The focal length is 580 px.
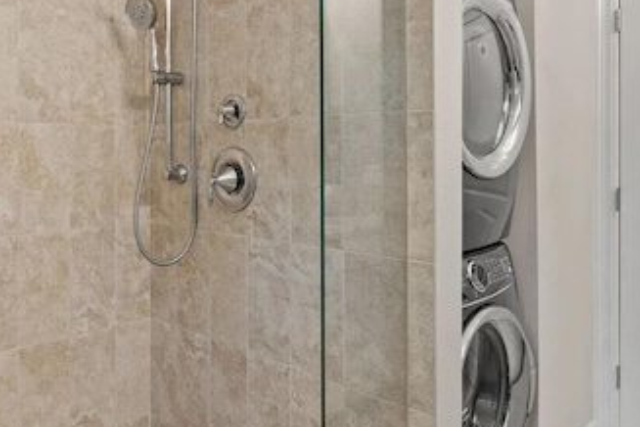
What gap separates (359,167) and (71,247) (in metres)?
0.92

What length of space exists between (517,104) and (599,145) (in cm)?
77

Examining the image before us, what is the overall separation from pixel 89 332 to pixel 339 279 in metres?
0.90

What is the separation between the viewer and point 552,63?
85.9 inches

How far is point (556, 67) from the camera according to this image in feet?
7.25

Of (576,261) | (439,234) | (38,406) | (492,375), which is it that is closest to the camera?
(439,234)

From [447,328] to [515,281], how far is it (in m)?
0.89

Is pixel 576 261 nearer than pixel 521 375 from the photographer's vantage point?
No

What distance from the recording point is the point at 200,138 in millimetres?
1617

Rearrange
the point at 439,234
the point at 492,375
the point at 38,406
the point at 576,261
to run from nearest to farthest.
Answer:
the point at 439,234 < the point at 38,406 < the point at 492,375 < the point at 576,261

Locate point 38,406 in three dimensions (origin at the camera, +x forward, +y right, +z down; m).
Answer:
(1.54, -0.79, 0.54)

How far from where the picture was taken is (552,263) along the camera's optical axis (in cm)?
222

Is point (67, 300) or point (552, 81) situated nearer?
point (67, 300)

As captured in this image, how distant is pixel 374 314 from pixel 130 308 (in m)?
0.88

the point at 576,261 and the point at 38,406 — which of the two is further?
the point at 576,261

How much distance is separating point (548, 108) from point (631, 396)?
4.05 ft

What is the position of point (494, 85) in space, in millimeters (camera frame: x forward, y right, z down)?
(1880, 517, -400)

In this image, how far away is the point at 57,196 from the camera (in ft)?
5.04

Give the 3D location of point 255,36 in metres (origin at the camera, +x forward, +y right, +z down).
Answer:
(1.46, -0.17, -0.46)

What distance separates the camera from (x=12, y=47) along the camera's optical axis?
1394mm

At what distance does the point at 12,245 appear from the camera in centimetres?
144

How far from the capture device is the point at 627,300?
8.46ft

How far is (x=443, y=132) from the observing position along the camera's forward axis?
4.09ft
